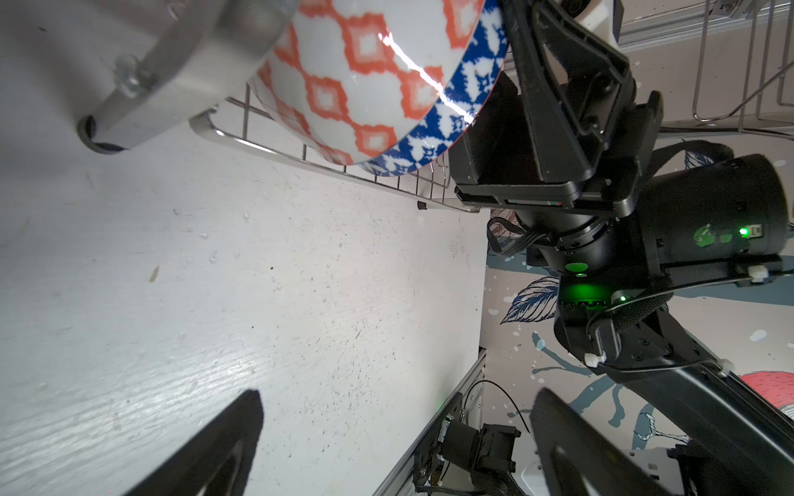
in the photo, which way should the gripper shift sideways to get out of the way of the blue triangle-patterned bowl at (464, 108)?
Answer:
Left.
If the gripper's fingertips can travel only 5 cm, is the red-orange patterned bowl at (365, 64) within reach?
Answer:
No.
